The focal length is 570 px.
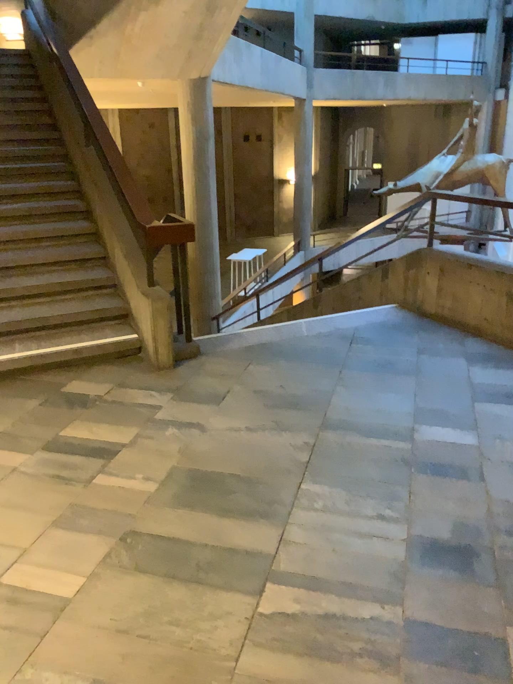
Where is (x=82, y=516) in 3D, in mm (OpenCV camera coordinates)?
(-694, 729, 2283)

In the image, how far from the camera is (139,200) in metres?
3.69

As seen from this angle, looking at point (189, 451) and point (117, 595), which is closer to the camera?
point (117, 595)

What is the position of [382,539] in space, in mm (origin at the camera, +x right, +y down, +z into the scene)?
(469, 760, 2100)

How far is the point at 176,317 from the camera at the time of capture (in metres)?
3.86

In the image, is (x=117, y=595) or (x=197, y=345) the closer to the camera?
(x=117, y=595)

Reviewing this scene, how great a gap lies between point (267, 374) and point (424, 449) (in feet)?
3.88

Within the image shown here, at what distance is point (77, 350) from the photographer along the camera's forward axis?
3.78m

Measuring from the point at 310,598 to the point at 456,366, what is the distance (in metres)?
2.15

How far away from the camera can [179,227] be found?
3533 millimetres

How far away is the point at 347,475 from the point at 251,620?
879mm

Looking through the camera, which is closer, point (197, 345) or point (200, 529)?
point (200, 529)

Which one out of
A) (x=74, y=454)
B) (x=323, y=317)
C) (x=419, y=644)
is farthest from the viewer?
(x=323, y=317)

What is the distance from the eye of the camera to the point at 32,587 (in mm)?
1923

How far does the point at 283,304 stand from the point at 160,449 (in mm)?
2472

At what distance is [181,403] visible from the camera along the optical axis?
3.22 meters

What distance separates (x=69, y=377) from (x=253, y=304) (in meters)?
1.81

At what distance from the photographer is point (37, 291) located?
4152 mm

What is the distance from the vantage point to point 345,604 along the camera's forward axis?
1.82 metres

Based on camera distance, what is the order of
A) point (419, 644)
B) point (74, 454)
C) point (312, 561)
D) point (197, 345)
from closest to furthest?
point (419, 644) → point (312, 561) → point (74, 454) → point (197, 345)

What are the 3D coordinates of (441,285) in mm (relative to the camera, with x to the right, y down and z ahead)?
(1438, -377, 4398)

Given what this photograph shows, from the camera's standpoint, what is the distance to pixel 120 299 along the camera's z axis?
13.5 ft

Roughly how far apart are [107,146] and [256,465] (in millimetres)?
2922
